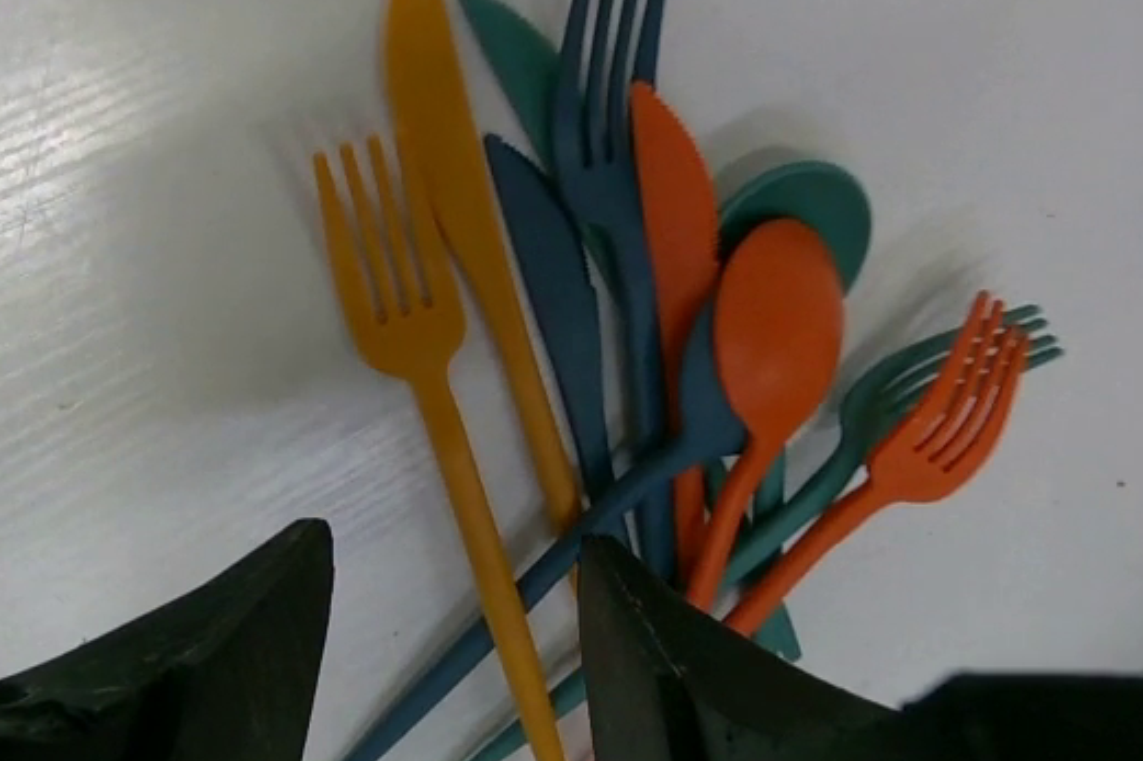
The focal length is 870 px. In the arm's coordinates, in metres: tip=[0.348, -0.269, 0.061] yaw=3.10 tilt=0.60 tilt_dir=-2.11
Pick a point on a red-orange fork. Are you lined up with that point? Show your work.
Red-orange fork: pixel (918, 461)
Going straight down, the gripper lands at: (400, 459)
Offset right in the picture ≈ 0.106 m
Offset up in the picture ≈ -0.001 m
Picture right, in the arm's axes = (cos(yaw), sin(yaw)) = (cos(3.10), sin(3.10)) = (-0.999, 0.042)
Picture up, in the arm's axes = (-sin(yaw), cos(yaw)) = (-0.042, -0.999)
Move = offset right × picture right + offset up × picture up = 0.106 × (-0.999, 0.042) + (-0.001) × (-0.042, -0.999) = (-0.106, 0.005) m
Goal = tip + move = (0.348, -0.269) + (-0.106, 0.005) = (0.242, -0.264) m
Length of the move = √((-0.106)² + 0.005²) = 0.106 m
Lined up (within 0.02 m)? 0.106 ≥ 0.02, so no
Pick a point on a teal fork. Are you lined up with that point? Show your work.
Teal fork: pixel (891, 378)
Going straight down, the gripper lands at: (400, 459)
Offset right in the picture ≈ 0.111 m
Offset up in the picture ≈ 0.014 m
Picture right, in the arm's axes = (cos(yaw), sin(yaw)) = (cos(3.10), sin(3.10)) = (-0.999, 0.042)
Picture up, in the arm's axes = (-sin(yaw), cos(yaw)) = (-0.042, -0.999)
Move = offset right × picture right + offset up × picture up = 0.111 × (-0.999, 0.042) + 0.014 × (-0.042, -0.999) = (-0.111, -0.009) m
Goal = tip + move = (0.348, -0.269) + (-0.111, -0.009) = (0.237, -0.278) m
Length of the move = √((-0.111)² + (-0.009)²) = 0.111 m
Lined up (within 0.02 m)? 0.111 ≥ 0.02, so no
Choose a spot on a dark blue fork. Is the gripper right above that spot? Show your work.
Dark blue fork: pixel (613, 99)
Going straight down, the gripper lands at: (400, 459)
Offset right in the picture ≈ 0.041 m
Offset up in the picture ≈ 0.072 m
Picture right, in the arm's axes = (cos(yaw), sin(yaw)) = (cos(3.10), sin(3.10)) = (-0.999, 0.042)
Picture up, in the arm's axes = (-sin(yaw), cos(yaw)) = (-0.042, -0.999)
Move = offset right × picture right + offset up × picture up = 0.041 × (-0.999, 0.042) + 0.072 × (-0.042, -0.999) = (-0.044, -0.070) m
Goal = tip + move = (0.348, -0.269) + (-0.044, -0.070) = (0.304, -0.339) m
Length of the move = √((-0.044)² + (-0.070)²) = 0.083 m
Lined up (within 0.02 m)? 0.083 ≥ 0.02, so no
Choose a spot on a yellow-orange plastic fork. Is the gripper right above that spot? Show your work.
Yellow-orange plastic fork: pixel (404, 330)
Going straight down, the gripper lands at: (400, 459)
Offset right in the picture ≈ 0.001 m
Offset up in the picture ≈ 0.029 m
Picture right, in the arm's axes = (cos(yaw), sin(yaw)) = (cos(3.10), sin(3.10)) = (-0.999, 0.042)
Picture up, in the arm's axes = (-sin(yaw), cos(yaw)) = (-0.042, -0.999)
Move = offset right × picture right + offset up × picture up = 0.001 × (-0.999, 0.042) + 0.029 × (-0.042, -0.999) = (-0.002, -0.029) m
Goal = tip + move = (0.348, -0.269) + (-0.002, -0.029) = (0.346, -0.298) m
Length of the move = √((-0.002)² + (-0.029)²) = 0.029 m
Lined up (within 0.02 m)? 0.029 ≥ 0.02, so no
